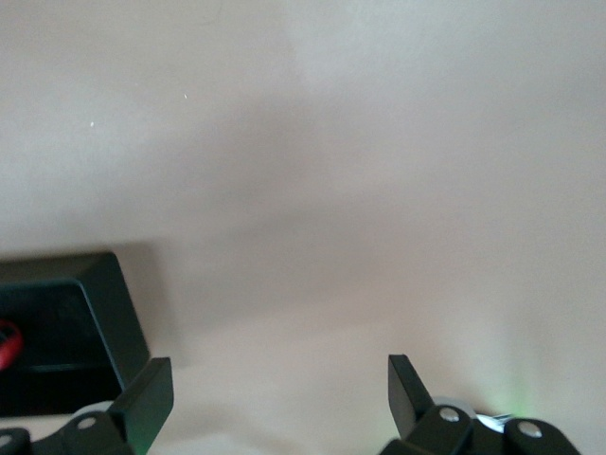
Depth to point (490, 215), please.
Around 0.528m.

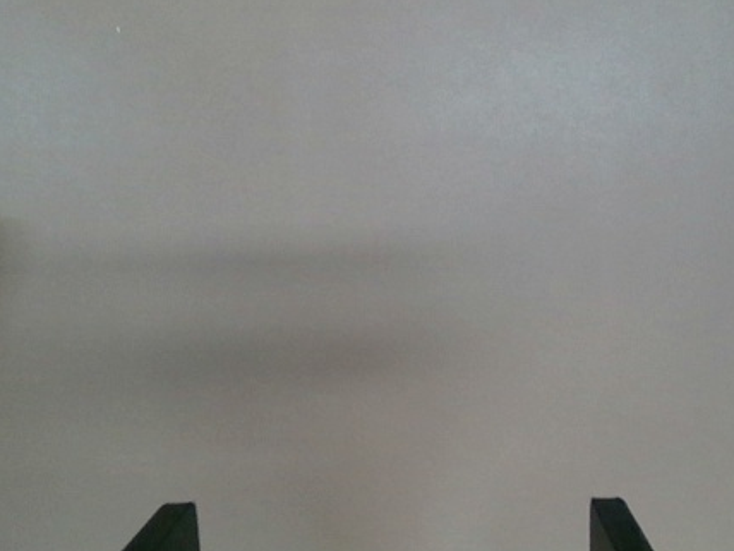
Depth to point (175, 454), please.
Around 0.701m.

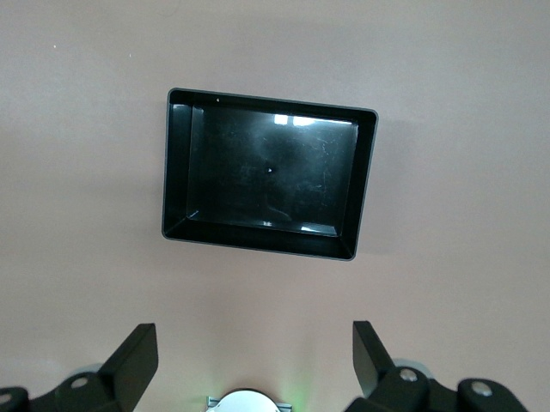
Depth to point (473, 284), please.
Around 0.640m.

